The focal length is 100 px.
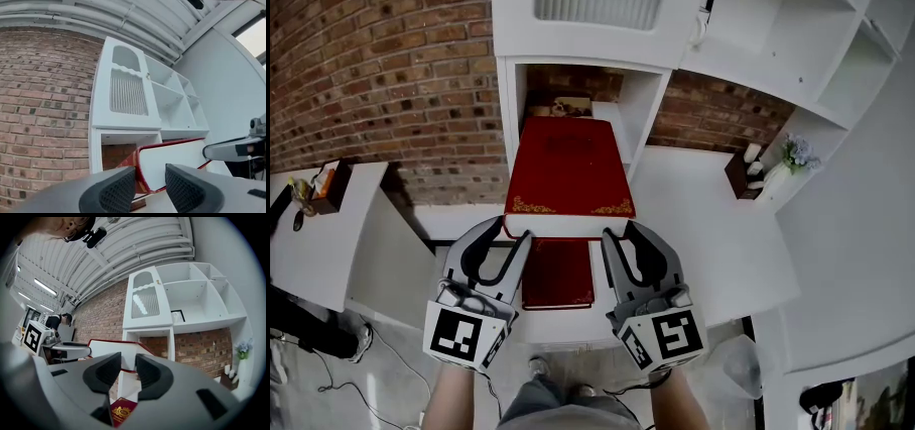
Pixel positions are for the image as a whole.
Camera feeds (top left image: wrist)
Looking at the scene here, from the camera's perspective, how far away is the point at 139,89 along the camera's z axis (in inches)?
19.65

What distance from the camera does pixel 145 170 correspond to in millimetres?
97

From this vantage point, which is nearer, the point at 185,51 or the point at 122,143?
the point at 122,143

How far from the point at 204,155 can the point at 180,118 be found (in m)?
0.690

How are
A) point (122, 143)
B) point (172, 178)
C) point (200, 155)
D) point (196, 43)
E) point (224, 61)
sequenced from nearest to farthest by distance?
1. point (172, 178)
2. point (200, 155)
3. point (122, 143)
4. point (224, 61)
5. point (196, 43)

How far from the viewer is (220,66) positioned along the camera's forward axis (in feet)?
2.743

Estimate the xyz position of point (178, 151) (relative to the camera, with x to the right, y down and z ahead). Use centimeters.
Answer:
(6.4, 6.3, 11.9)

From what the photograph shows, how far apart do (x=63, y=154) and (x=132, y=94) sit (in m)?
0.497

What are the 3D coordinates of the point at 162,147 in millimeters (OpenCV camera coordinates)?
(38, 53, 115)

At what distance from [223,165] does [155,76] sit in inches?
42.90

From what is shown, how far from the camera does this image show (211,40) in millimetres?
998

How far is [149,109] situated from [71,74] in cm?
68.3

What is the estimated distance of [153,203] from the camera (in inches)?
13.81

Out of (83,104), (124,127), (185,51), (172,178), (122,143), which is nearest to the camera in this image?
(172,178)

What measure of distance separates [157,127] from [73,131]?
490mm

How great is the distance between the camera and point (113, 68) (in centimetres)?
48.5

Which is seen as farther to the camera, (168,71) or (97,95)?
(168,71)

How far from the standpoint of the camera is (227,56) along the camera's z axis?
0.762m

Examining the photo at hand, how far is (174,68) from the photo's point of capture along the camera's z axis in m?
1.550

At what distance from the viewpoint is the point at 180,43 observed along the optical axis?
1.325 metres

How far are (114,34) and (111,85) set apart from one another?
1.109 meters

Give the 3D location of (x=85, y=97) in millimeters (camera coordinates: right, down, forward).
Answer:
(-342, -70, 691)

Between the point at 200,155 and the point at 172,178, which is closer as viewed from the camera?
the point at 172,178
